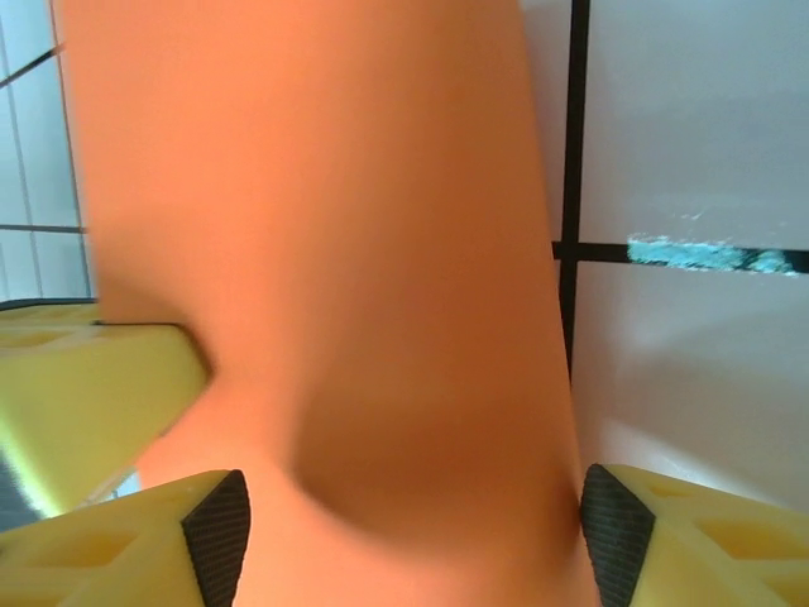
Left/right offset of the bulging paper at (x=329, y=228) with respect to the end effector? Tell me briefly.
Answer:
Something like 0.6 inches left.
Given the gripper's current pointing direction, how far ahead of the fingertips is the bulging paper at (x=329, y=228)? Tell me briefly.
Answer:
That'd be 0.8 inches.
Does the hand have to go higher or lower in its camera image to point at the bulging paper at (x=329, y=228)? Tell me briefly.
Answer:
Nudge it up.
